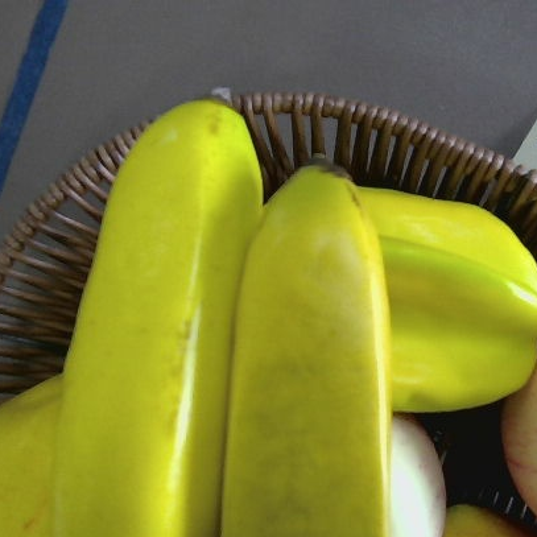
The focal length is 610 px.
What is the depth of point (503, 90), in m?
0.231
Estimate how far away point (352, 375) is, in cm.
13.1
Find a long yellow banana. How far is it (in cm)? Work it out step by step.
Position in the image: (305, 533)
Edge pixels: (231, 398), (390, 401)
Span in the image = √((390 − 231)² + (401 − 398)²) = 159 px
True span ≈ 3.5 cm
Distance from the camera = focal length × true span ÷ span in the image = 610 × 3.5 ÷ 159 = 13.4 cm
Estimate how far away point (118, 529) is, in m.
0.132
